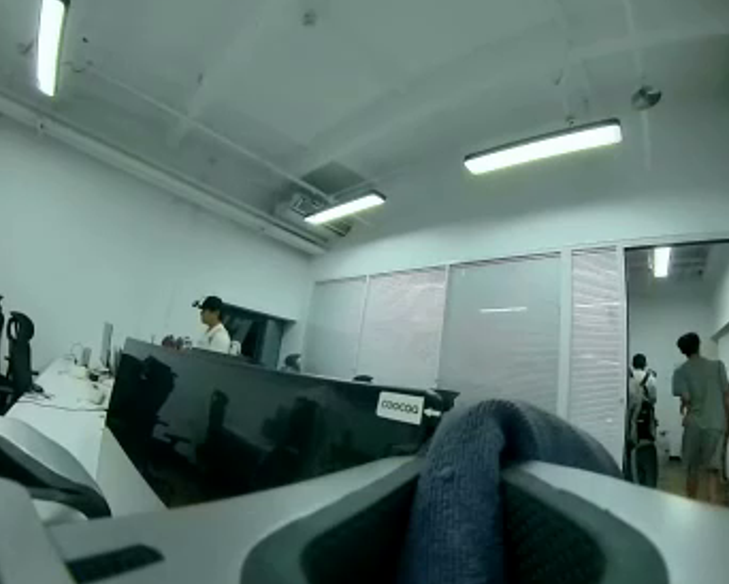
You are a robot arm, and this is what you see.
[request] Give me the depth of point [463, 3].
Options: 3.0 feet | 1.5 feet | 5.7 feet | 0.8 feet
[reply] 5.7 feet
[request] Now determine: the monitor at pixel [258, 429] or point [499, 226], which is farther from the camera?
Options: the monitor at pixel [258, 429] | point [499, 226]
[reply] point [499, 226]
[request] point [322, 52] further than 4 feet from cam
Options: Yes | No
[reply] Yes
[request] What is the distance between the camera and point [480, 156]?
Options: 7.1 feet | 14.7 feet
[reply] 7.1 feet
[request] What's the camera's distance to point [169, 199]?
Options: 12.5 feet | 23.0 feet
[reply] 12.5 feet
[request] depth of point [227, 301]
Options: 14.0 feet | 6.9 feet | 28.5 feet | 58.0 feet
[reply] 14.0 feet
